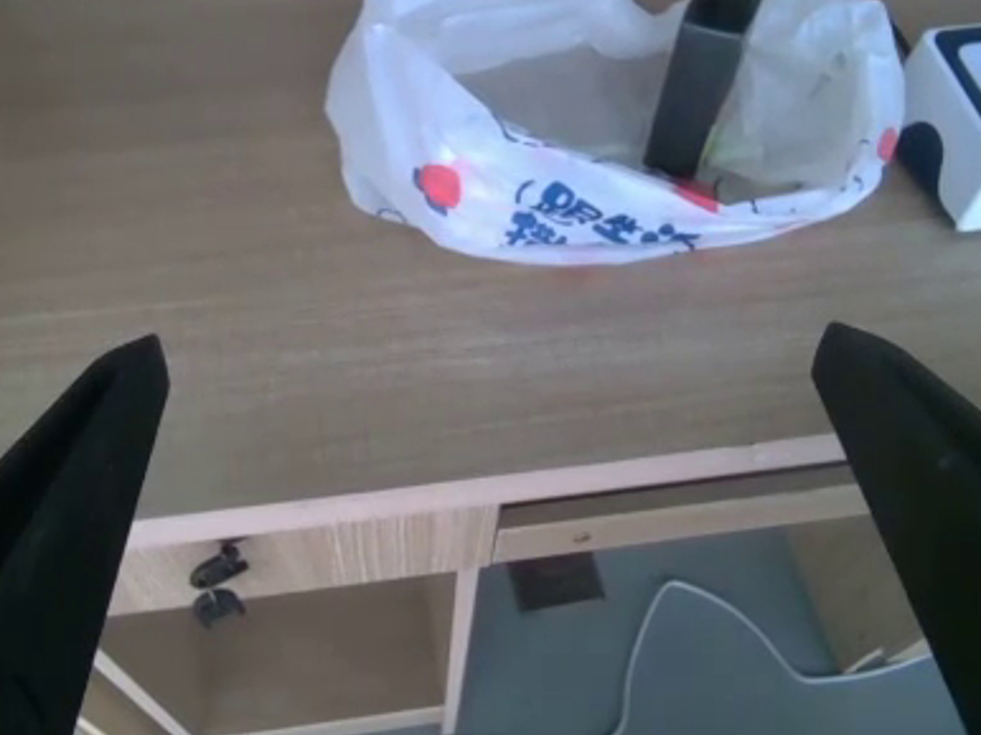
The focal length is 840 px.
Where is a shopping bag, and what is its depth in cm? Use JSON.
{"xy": [461, 151], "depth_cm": 40.1}
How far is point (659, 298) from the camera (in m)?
0.457
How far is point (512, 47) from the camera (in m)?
0.526
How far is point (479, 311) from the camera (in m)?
0.451
